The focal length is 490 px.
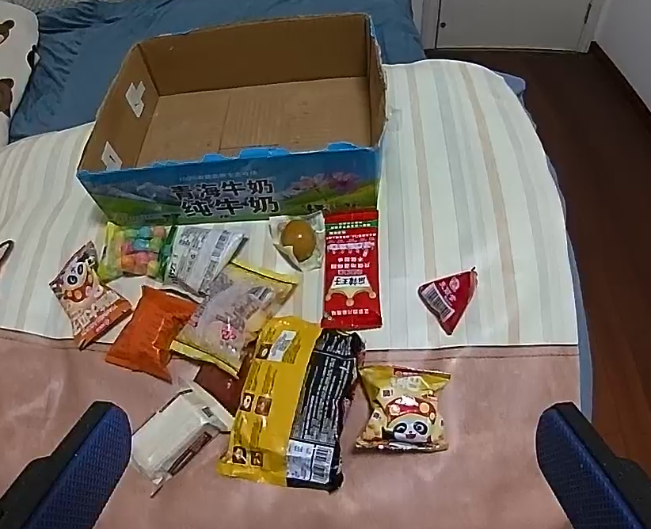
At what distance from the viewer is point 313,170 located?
0.481 meters

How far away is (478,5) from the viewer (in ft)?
6.045

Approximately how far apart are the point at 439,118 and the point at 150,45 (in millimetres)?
408

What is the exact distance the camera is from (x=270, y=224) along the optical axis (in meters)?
0.546

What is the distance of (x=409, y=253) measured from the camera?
20.05 inches

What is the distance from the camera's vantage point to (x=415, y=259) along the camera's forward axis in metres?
0.505

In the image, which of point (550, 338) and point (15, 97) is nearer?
point (550, 338)

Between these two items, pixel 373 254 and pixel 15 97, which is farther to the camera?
pixel 15 97

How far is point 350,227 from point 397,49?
103.8 cm

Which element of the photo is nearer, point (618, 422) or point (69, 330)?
point (69, 330)

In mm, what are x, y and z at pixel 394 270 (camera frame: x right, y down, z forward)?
(71, 6, 502)

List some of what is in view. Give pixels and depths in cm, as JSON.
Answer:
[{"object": "yellow packet", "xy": [270, 401], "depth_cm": 43.7}, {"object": "box", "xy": [242, 116], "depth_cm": 64.2}, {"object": "red sachet", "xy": [353, 279], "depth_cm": 49.8}]

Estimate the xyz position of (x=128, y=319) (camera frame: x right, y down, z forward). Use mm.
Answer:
(-222, 61, 520)

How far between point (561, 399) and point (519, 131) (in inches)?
13.42

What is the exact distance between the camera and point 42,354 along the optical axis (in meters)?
0.489

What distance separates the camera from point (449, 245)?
1.669 ft

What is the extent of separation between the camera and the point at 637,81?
1.719 m

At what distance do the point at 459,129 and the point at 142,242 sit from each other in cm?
41.0
